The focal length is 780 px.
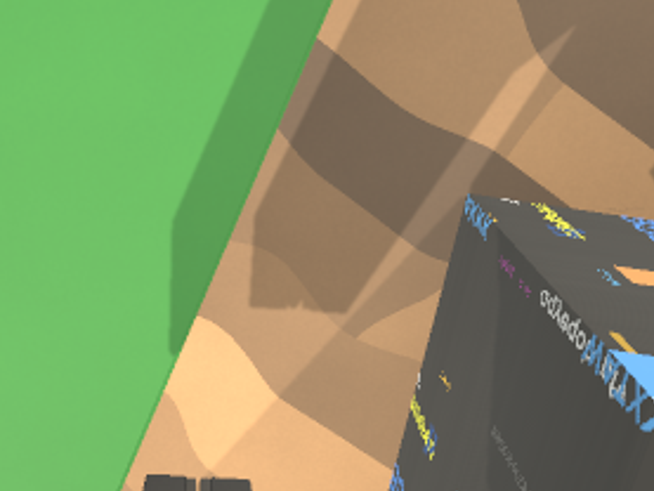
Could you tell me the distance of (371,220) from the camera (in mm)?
149

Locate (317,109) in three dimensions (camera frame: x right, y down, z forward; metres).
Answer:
(-0.002, -0.024, 0.139)

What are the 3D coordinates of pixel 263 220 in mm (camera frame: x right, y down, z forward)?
(-12, -5, 146)

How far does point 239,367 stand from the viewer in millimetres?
157

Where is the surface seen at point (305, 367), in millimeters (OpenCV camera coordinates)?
(-5, 24, 159)

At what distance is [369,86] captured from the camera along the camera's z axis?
0.139 meters

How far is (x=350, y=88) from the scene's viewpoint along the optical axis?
13.9cm

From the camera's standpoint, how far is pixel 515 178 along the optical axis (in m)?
0.149

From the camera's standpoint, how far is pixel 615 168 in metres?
0.150

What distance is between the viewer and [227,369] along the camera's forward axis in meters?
0.157

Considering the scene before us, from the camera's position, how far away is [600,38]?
0.462 ft

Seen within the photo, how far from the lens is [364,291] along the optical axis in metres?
0.154
